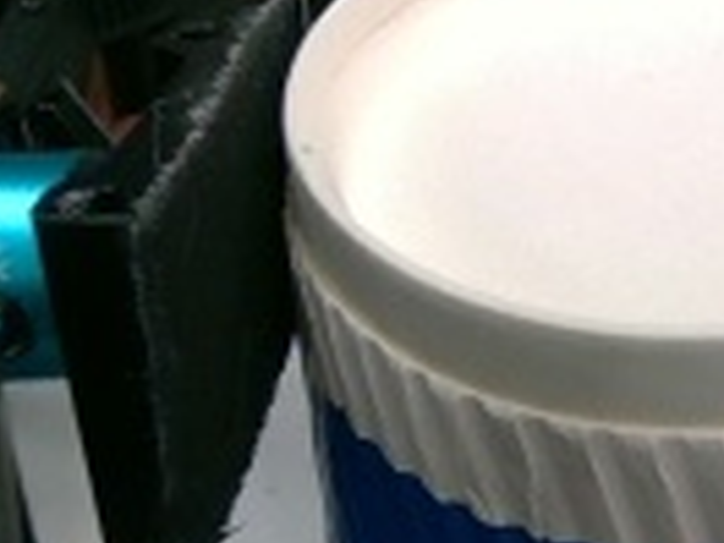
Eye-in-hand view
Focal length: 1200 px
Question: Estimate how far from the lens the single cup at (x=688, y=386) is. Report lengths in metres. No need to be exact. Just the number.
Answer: 0.07

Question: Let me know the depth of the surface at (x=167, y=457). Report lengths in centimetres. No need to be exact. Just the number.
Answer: 8

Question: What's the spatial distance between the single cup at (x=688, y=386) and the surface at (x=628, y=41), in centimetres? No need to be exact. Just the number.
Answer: 4

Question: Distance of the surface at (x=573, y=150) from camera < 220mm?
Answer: yes

